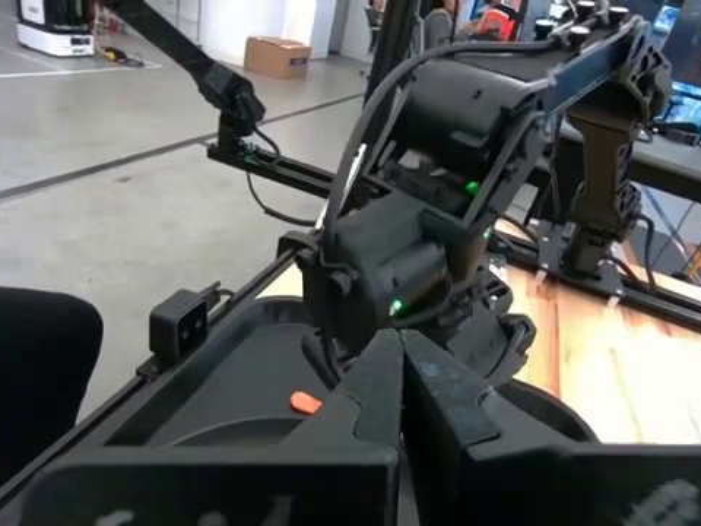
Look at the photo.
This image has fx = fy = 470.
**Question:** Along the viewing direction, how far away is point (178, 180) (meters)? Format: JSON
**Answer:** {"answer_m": 2.71}

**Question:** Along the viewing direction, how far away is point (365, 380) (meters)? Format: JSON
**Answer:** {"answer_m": 0.08}

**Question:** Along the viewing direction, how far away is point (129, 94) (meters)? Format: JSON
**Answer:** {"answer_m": 3.87}

